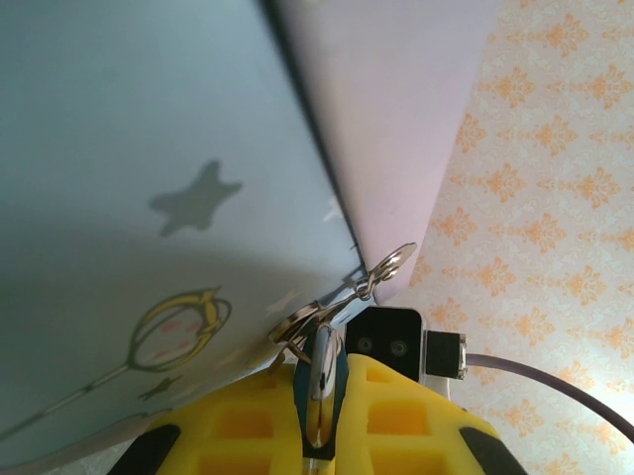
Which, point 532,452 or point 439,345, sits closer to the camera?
point 439,345

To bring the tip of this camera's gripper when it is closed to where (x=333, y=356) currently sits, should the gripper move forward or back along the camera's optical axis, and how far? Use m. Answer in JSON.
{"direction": "back", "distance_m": 0.021}

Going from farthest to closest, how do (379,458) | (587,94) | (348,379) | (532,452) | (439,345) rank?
(532,452) > (587,94) > (439,345) > (348,379) > (379,458)

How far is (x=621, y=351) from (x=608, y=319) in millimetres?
50

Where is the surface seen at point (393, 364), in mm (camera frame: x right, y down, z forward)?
(42, 65, 200)

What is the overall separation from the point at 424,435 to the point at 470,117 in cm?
61.1

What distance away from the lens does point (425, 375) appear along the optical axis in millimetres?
202

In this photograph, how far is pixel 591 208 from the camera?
55.8 centimetres

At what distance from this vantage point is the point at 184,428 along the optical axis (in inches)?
2.47

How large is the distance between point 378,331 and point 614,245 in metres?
0.530

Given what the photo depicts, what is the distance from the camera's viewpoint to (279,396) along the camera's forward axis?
74mm

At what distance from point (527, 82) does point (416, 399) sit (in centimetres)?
63.5

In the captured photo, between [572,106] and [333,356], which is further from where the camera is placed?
[572,106]

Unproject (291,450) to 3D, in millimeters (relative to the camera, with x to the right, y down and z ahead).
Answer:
(-3, 32, 58)

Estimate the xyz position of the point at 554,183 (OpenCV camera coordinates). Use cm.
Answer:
(35.6, -8.1, 56.8)

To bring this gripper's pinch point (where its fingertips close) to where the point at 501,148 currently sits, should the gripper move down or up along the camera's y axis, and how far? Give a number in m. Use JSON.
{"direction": "up", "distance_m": 0.169}

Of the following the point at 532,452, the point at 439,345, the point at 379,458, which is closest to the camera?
the point at 379,458

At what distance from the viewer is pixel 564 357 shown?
57.4cm

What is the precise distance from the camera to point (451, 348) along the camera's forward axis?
0.201 meters

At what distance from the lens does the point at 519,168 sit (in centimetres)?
57.7

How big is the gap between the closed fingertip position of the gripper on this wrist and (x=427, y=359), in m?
0.127

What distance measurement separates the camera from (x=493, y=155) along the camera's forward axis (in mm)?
585

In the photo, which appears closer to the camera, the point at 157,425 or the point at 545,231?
the point at 157,425

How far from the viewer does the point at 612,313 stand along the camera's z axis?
21.93 inches

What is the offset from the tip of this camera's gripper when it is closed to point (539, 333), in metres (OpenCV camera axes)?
(0.340, 0.109, 0.487)

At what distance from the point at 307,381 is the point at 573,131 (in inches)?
25.26

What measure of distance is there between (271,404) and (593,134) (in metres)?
0.658
